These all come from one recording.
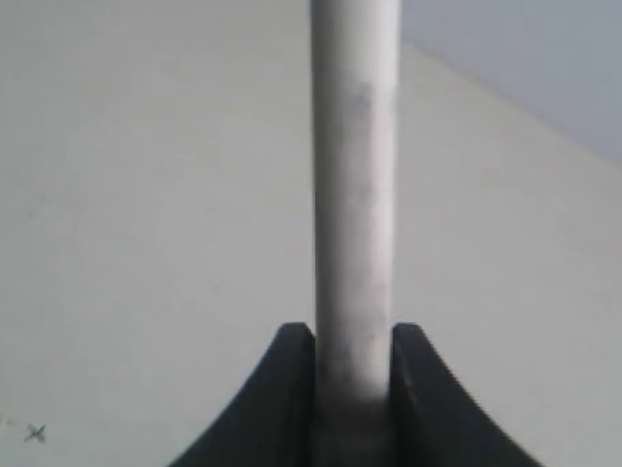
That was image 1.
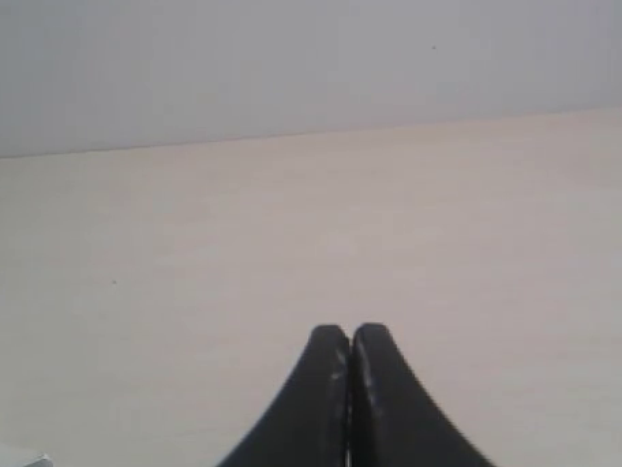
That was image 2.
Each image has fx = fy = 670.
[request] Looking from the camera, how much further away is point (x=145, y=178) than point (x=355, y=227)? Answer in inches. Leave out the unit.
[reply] 4.0
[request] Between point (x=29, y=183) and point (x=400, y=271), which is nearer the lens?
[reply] point (x=400, y=271)
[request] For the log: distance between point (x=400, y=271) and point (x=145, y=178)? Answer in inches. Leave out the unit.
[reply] 10.8
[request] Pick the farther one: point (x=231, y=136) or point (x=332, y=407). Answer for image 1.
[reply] point (x=231, y=136)
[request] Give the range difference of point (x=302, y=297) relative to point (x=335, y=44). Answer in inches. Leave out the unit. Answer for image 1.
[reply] 12.4
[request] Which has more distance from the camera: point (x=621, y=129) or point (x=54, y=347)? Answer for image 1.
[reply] point (x=621, y=129)
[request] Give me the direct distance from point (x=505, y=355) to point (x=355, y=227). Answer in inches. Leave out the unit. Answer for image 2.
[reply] 6.7
